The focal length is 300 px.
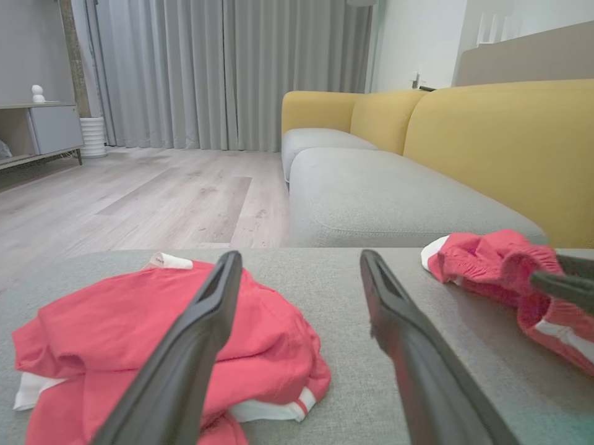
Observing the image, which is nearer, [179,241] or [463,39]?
[179,241]

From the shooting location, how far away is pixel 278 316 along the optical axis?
222mm

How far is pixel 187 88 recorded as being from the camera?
3299mm

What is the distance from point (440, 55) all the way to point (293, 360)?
214.8 centimetres

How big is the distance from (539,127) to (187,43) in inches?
132.40

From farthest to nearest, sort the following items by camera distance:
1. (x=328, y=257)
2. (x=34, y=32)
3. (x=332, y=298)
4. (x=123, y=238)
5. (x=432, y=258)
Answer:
(x=34, y=32) > (x=123, y=238) > (x=328, y=257) > (x=432, y=258) > (x=332, y=298)

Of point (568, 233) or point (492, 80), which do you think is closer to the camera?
point (568, 233)

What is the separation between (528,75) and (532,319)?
1384 millimetres

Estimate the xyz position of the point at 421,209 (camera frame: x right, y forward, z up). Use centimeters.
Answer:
(28.4, 68.8, 3.0)

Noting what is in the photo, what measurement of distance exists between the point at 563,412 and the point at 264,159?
2.986m

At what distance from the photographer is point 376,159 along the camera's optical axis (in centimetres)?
129.8

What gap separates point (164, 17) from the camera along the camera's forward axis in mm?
3060

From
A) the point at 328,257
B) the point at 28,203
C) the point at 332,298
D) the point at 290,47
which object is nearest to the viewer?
the point at 332,298

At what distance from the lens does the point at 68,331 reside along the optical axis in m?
0.180

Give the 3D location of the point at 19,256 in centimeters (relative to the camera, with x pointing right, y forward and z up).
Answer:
(-102.4, 108.2, -12.6)

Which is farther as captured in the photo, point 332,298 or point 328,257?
point 328,257

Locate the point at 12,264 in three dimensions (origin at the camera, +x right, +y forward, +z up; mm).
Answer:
(-1007, 1033, -149)

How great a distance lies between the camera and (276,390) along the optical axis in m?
0.178

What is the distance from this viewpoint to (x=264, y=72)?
10.840 feet

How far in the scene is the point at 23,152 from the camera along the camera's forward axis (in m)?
2.005

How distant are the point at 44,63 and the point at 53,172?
39.60 inches

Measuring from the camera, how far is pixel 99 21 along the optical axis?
3.024m

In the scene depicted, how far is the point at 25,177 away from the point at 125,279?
259.8cm
